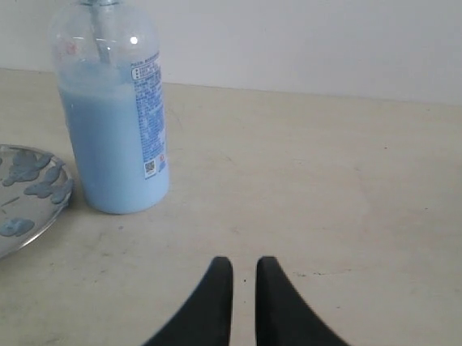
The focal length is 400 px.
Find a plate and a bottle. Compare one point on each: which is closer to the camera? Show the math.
Plate: pixel (34, 182), depth ≈ 41.6 cm
Bottle: pixel (104, 40), depth ≈ 29.5 cm
Compare the depths: 29.5 < 41.6
Closer: bottle
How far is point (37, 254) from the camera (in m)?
0.345
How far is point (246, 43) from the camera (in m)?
0.600
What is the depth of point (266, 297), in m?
0.093
